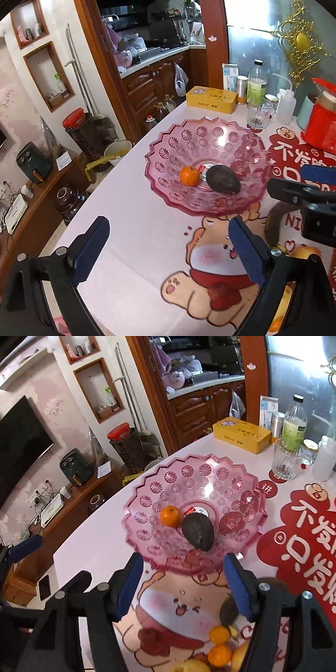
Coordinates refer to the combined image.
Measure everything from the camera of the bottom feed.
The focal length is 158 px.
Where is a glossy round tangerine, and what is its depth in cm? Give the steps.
Position in the image: (170, 516)
Opposite edges: (168, 527), (173, 506)
Span in pixels = √((173 - 168)² + (527 - 506)²) = 22 px
Real span ≈ 4.4 cm
Depth = focal length × real span / span in pixels = 158 × 4.4 / 22 = 31.6 cm
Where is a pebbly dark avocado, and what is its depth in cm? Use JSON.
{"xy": [198, 534], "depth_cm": 26.3}
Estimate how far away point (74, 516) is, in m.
1.18
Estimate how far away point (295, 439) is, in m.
0.33
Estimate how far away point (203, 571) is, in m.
0.21
